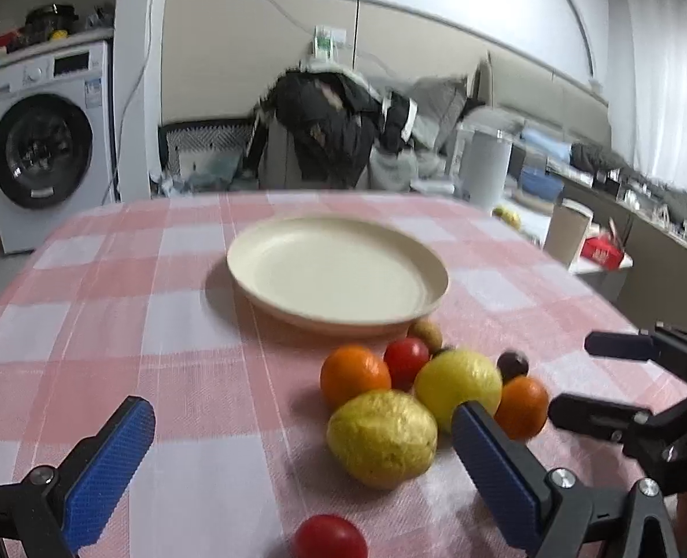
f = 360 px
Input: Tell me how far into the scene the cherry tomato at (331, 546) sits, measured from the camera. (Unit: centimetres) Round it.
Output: Approx. 12 cm.
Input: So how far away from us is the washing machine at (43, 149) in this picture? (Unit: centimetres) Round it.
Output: Approx. 116 cm.
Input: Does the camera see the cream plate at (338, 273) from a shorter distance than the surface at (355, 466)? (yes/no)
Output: No.
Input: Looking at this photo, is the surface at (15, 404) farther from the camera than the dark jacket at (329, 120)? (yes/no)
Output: No.
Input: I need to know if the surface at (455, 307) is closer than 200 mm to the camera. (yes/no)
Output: No.
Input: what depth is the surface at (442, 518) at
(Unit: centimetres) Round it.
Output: Approx. 18 cm.
